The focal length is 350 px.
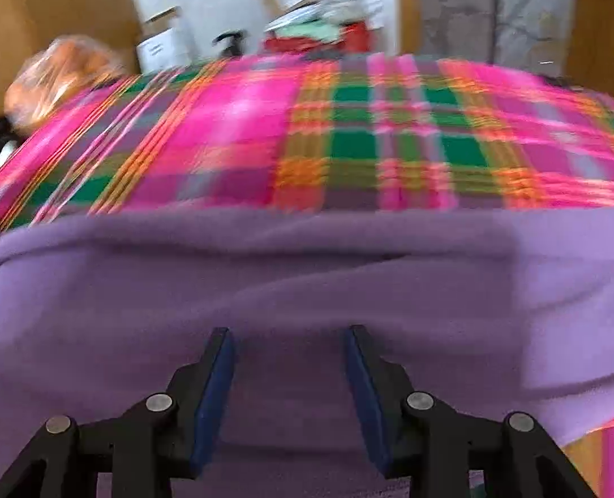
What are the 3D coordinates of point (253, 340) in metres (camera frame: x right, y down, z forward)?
(-0.019, 0.034, 0.123)

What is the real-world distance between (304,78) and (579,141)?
0.26 metres

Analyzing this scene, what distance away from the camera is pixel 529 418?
0.07 m

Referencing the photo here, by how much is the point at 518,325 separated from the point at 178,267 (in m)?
0.15

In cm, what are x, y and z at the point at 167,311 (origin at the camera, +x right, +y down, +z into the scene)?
(-5.8, 2.6, 13.5)

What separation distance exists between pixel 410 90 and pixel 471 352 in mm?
236

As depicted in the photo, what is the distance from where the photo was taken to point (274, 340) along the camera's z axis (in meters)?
0.12

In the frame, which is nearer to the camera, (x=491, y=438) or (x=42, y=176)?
(x=491, y=438)

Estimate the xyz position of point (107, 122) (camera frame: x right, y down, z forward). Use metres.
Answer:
(-0.221, -0.141, 0.323)

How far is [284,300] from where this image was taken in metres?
0.13

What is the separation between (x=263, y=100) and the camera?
0.29m

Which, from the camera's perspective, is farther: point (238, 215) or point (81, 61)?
point (81, 61)

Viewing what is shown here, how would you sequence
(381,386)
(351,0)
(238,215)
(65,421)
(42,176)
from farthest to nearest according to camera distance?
(351,0), (42,176), (238,215), (381,386), (65,421)

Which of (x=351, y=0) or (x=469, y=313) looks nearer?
(x=469, y=313)

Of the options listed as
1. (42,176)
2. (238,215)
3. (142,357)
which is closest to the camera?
(142,357)

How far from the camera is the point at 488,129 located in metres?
0.23

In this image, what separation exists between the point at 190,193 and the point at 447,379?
7.17 inches

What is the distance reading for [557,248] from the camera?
13.2 cm

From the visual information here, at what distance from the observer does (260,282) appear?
14.3cm

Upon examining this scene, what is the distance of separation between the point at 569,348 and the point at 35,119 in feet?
2.79

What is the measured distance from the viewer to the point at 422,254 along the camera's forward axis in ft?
0.47

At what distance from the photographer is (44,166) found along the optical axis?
0.952ft

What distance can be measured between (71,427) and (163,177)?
0.20 meters
